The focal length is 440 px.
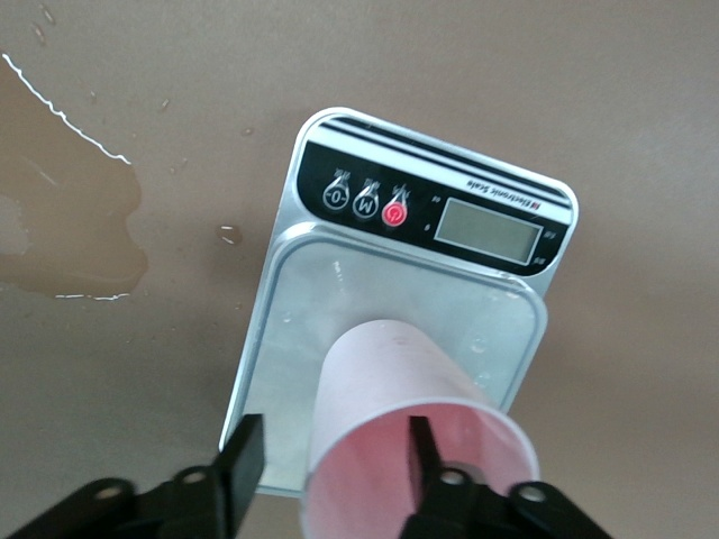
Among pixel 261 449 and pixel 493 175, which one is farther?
pixel 493 175

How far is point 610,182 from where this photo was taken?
24.1 centimetres

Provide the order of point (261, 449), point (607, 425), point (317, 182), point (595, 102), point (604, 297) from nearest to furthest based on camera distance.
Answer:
point (261, 449) → point (317, 182) → point (595, 102) → point (604, 297) → point (607, 425)

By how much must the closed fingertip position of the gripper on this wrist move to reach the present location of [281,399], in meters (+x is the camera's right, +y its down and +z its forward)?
(-0.031, 0.001, 0.057)

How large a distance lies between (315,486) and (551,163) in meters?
0.20

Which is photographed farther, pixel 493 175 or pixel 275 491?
pixel 275 491

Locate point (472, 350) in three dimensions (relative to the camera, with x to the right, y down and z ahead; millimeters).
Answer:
(57, 40, 228)

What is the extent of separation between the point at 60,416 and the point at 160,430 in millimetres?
54

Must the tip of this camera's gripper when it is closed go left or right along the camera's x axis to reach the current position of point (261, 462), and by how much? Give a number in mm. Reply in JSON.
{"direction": "left", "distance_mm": 28}

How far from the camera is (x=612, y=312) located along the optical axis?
0.885 ft

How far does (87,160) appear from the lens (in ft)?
0.66

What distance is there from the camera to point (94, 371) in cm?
23.7

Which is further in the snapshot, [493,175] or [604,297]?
[604,297]

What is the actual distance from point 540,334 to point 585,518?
0.466ft

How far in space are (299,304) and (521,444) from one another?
11.1cm

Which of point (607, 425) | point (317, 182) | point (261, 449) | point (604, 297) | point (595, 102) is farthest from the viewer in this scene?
point (607, 425)

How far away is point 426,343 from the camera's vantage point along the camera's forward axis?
0.20 m

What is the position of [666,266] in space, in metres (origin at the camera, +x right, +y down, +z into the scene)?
(0.186, -0.005, 0.264)

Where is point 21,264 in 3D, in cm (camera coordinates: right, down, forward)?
(-16.9, -0.5, 21.4)

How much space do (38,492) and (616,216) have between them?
37.7 centimetres

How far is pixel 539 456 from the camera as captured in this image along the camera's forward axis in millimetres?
300

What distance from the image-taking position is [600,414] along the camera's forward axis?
0.30m

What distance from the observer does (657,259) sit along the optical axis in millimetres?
262

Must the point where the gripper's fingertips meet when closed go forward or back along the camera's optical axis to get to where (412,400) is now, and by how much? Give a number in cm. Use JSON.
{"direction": "back", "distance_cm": 2.3}

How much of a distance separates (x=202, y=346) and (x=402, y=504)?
0.445 ft

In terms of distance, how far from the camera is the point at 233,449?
0.438 feet

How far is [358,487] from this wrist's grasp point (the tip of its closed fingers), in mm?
26
